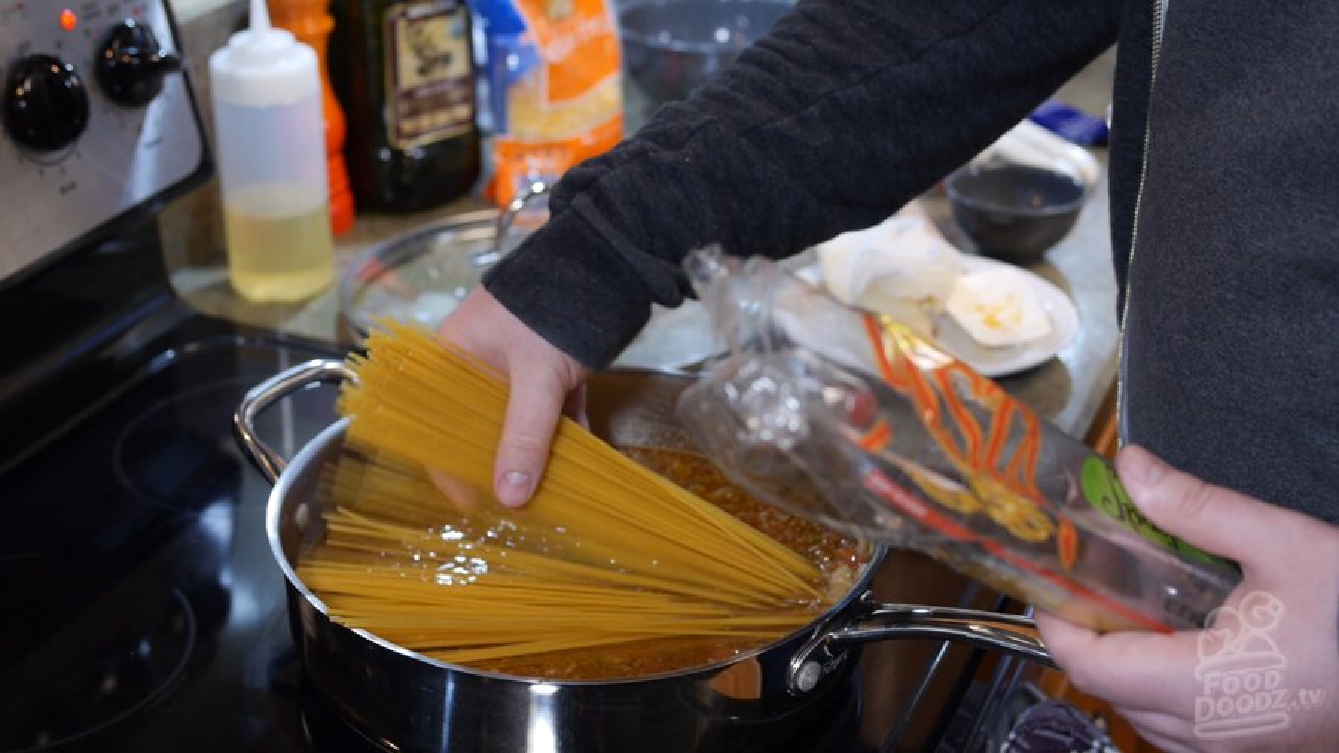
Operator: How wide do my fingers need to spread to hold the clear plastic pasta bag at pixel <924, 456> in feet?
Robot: 0.3 feet.
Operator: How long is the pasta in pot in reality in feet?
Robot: 0.9 feet.
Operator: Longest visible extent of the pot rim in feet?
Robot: 0.9 feet.
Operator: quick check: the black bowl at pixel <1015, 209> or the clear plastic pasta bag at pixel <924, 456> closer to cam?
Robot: The clear plastic pasta bag.
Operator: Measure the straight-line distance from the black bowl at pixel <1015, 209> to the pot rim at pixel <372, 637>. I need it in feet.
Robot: 2.5 feet.
